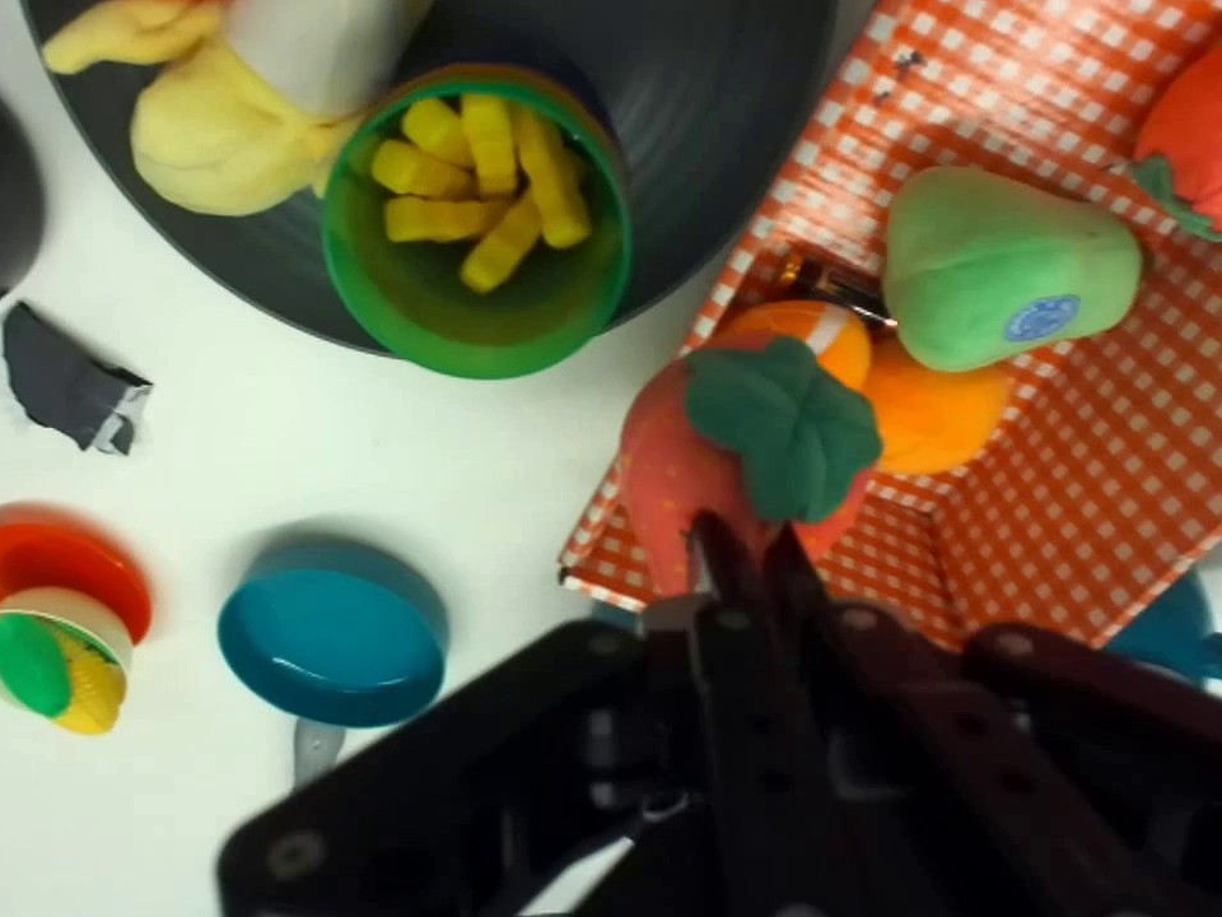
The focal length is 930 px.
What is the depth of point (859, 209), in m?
0.334
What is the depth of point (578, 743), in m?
0.115
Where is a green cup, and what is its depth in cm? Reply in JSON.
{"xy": [479, 341], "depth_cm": 26.6}
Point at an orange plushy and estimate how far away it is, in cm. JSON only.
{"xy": [941, 413], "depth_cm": 33.1}
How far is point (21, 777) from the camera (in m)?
0.595
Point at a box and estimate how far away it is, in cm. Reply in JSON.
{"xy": [1123, 485], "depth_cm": 32.1}
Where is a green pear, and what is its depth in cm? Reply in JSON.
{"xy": [1008, 266], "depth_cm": 28.1}
